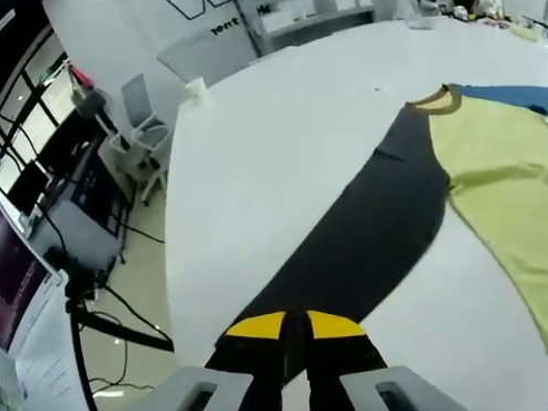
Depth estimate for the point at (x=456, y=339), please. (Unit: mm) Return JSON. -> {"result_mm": 140}
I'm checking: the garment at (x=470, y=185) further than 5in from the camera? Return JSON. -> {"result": true}
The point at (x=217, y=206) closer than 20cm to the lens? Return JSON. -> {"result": false}
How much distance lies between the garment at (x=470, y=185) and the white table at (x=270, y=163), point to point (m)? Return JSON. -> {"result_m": 0.300}
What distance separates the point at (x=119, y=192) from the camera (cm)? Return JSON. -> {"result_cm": 191.5}
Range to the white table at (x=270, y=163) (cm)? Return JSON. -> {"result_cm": 38.3}
